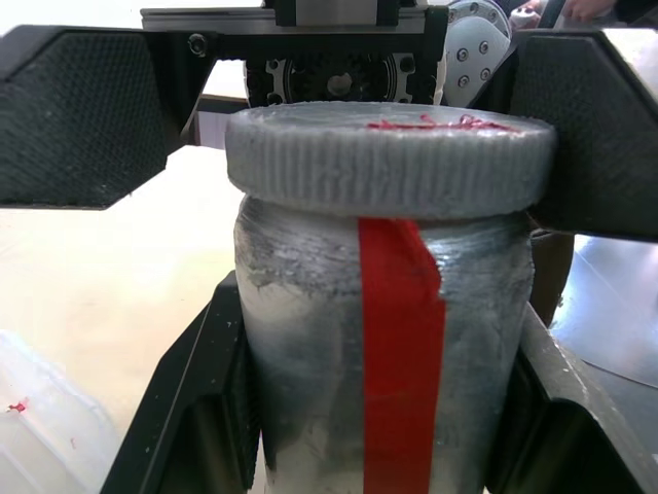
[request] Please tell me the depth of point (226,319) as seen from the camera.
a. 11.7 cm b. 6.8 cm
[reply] b
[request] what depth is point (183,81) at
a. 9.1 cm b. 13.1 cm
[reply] a
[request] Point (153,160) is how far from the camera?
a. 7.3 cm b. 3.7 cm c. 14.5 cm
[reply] a
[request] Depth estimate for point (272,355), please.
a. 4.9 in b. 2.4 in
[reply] b
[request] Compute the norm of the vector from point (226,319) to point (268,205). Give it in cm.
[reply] 2.2 cm.
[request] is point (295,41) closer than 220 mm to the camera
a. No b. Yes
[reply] b
